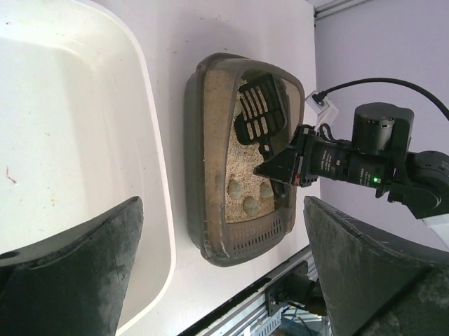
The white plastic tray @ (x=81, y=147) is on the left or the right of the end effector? The white plastic tray @ (x=81, y=147) lies to the gripper's left.
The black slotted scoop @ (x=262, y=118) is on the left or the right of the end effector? The black slotted scoop @ (x=262, y=118) lies to the gripper's right.
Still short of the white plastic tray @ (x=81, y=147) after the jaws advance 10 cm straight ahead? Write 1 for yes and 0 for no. 1
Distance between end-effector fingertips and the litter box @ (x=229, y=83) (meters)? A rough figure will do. The gap from the gripper tips to the litter box @ (x=229, y=83) is around 0.28 m.
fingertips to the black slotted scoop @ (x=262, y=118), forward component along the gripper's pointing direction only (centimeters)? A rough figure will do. To be level with the black slotted scoop @ (x=262, y=118), the gripper must still advance 33 cm.
